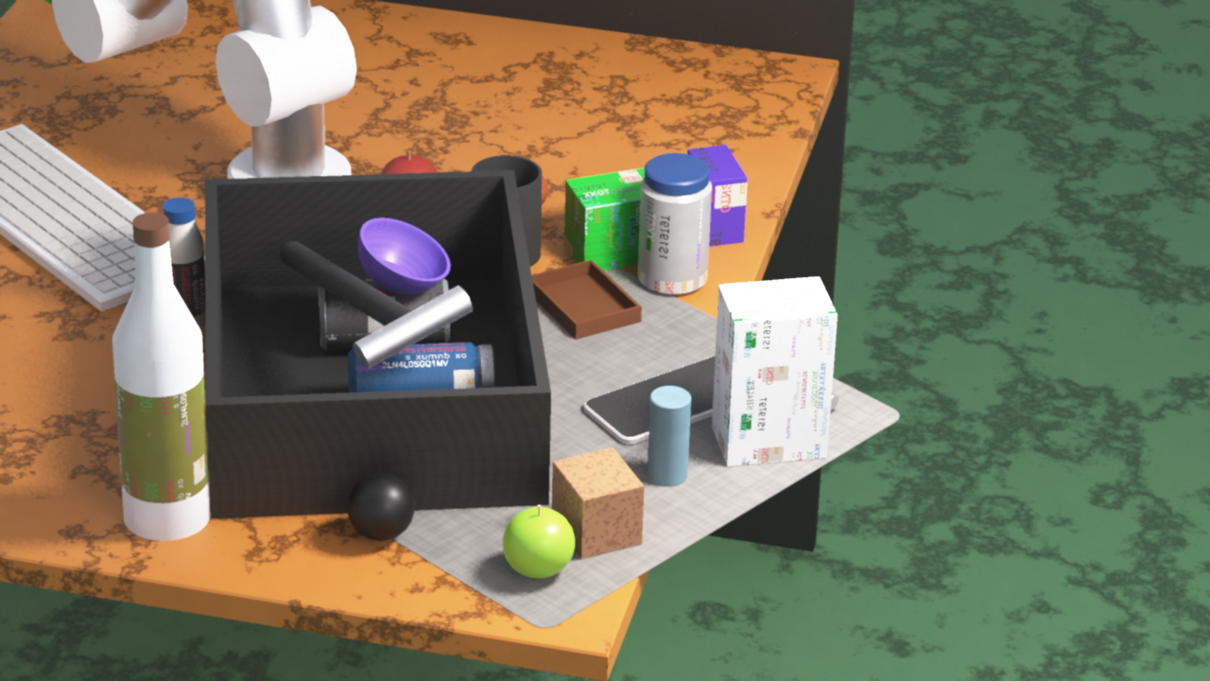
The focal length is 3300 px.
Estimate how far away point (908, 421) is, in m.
4.316
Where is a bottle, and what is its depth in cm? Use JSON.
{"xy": [186, 255], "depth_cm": 314.3}
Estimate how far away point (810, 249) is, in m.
3.842
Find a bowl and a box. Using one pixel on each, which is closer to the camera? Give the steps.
Bowl: pixel (401, 256), depth ~ 315.1 cm
Box: pixel (598, 501), depth ~ 286.0 cm
Depths: 286.0 < 315.1
Closer: box
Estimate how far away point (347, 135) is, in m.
3.530
